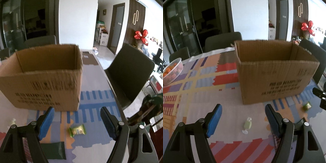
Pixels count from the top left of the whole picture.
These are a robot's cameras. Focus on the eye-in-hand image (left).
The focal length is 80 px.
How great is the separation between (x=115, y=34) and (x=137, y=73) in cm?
310.2

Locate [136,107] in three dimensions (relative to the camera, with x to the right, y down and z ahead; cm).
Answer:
(99.2, 43.5, 107.0)

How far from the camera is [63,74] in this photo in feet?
0.382

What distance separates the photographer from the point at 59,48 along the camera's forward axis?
0.220m

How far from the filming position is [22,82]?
11.6cm

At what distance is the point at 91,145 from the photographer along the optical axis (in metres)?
0.150

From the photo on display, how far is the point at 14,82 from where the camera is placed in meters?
0.114

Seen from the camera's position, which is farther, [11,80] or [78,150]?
[78,150]

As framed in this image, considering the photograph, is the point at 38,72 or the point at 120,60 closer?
the point at 38,72

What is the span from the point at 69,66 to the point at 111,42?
11.629 feet

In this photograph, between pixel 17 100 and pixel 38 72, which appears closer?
pixel 38 72

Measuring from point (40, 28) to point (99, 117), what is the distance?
3.616 m

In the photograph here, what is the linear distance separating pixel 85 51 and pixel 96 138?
56.8 centimetres

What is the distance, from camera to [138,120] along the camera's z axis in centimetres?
23.5

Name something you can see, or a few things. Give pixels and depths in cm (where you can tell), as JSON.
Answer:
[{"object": "dark green packet", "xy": [54, 151]}, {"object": "green snack packet", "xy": [77, 130], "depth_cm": 16.9}]

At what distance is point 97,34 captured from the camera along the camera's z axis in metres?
3.304

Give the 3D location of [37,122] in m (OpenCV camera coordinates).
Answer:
(-0.047, 0.044, 0.065)

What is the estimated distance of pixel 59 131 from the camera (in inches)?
6.83
